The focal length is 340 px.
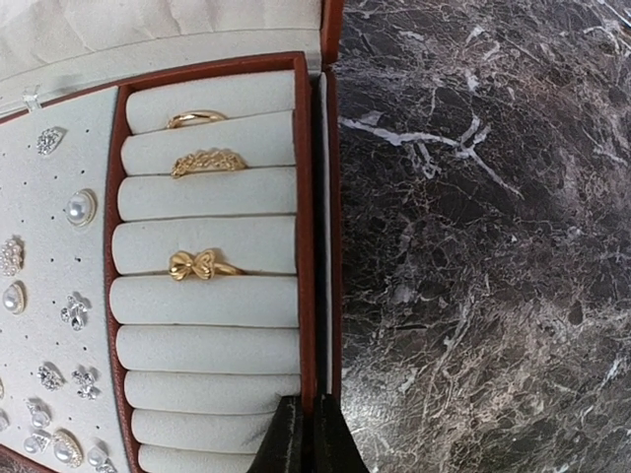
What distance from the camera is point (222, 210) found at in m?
0.090

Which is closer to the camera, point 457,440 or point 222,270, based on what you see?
point 222,270

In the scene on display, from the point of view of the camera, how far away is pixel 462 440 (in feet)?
0.554

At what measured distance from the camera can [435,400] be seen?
0.169 m

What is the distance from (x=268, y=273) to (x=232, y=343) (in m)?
0.022

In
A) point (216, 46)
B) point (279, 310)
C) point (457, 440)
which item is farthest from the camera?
point (457, 440)

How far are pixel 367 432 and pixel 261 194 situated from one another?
0.498 feet

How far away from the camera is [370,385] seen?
0.554 feet

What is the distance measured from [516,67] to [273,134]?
19.7 centimetres

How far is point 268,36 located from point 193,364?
116 mm

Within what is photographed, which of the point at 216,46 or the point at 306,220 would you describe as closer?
the point at 306,220

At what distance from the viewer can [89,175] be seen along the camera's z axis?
0.094 meters

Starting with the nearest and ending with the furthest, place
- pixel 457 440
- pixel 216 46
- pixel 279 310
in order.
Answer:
pixel 279 310 < pixel 216 46 < pixel 457 440

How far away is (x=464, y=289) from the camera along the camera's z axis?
17.3cm

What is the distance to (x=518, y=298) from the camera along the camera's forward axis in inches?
6.83

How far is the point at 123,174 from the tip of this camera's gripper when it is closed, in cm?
9.3

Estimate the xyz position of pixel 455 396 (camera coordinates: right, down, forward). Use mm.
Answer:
(88, 93, 170)

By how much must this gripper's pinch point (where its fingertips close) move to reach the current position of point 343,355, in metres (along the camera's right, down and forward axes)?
(0.019, 0.010, 0.075)

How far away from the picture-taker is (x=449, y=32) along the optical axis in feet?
0.588

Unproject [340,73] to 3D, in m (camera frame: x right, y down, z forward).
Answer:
(0.019, -0.093, 0.175)

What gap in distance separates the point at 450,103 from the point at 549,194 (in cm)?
8.8

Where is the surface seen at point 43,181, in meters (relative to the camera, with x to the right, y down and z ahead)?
(-0.096, -0.020, 0.097)

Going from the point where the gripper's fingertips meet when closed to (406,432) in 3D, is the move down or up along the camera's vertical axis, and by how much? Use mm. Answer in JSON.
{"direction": "down", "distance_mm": 61}

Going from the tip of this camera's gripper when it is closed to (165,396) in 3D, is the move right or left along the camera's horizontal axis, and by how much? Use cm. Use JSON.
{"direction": "left", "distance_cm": 4.3}

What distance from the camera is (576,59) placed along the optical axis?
18.3cm

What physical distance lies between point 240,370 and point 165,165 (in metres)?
0.063
